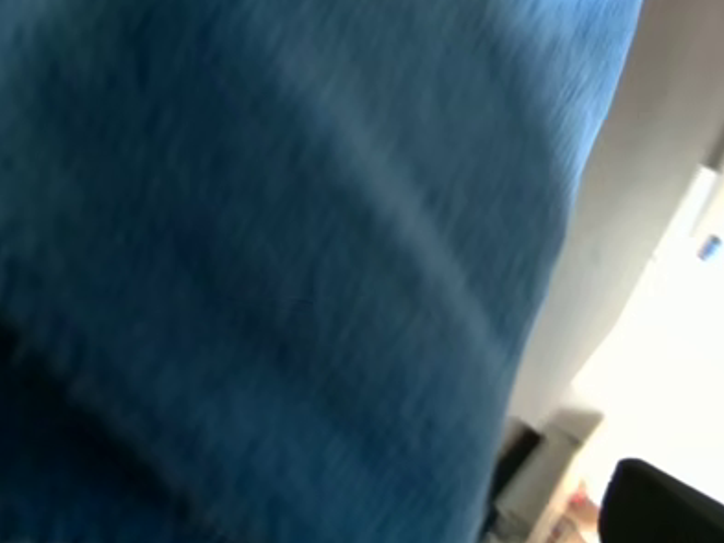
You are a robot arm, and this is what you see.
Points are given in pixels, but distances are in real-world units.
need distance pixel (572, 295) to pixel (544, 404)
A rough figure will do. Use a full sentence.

The real-world distance between pixel (572, 295) and pixel (544, 404) is approximately 7 in.

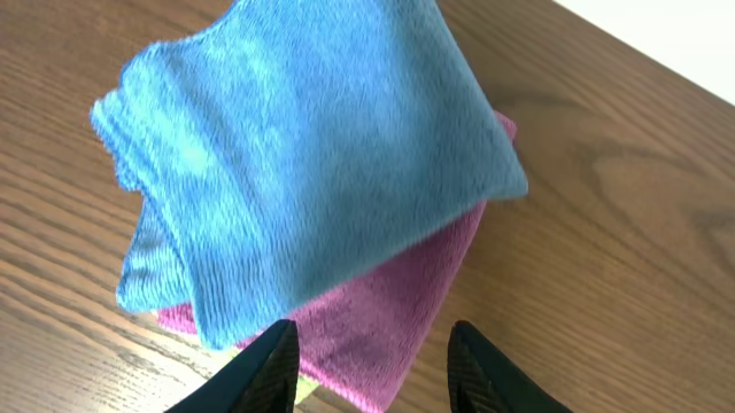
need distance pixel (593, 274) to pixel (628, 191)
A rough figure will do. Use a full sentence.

The real-world distance between pixel (593, 274) and pixel (628, 191) is approximately 3 in.

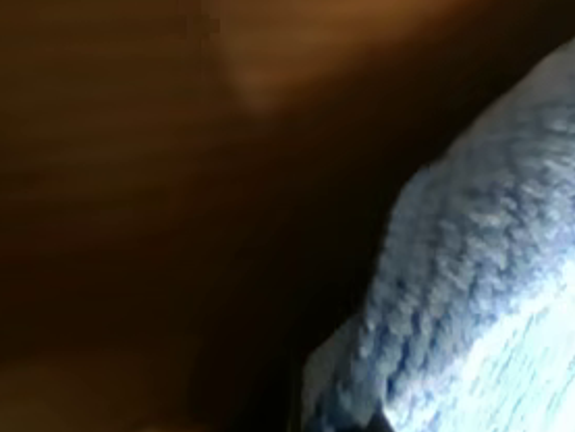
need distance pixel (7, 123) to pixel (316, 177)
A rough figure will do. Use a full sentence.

The real-world distance between pixel (7, 123) and pixel (316, 177) is approximately 2 in.

